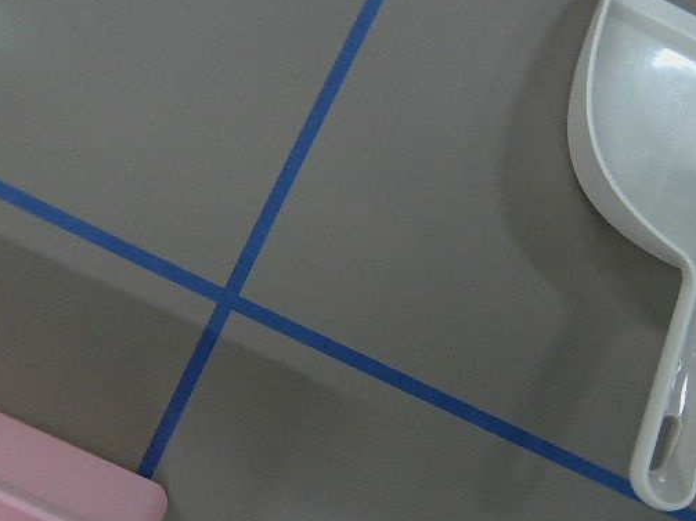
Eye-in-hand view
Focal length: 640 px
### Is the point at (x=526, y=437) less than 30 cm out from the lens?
nope

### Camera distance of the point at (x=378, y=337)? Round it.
41 cm

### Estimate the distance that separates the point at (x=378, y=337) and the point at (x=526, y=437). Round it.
11 cm

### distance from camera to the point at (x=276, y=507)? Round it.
41 cm

